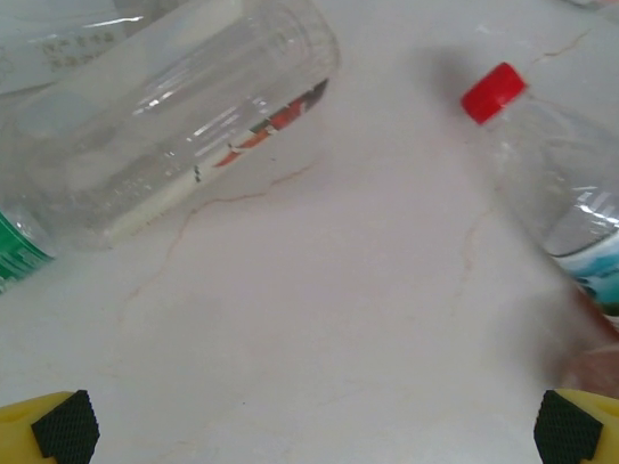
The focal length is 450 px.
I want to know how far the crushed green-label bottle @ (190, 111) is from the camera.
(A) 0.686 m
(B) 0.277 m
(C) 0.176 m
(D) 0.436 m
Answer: C
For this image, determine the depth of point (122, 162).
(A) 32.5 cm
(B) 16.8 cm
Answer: B
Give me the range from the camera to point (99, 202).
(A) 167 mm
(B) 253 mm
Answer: A
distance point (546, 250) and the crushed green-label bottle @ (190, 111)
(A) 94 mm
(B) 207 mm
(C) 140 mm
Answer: B
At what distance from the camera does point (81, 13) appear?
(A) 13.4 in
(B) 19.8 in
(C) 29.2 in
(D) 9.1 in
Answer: D
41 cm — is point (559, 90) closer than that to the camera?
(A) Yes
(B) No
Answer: A
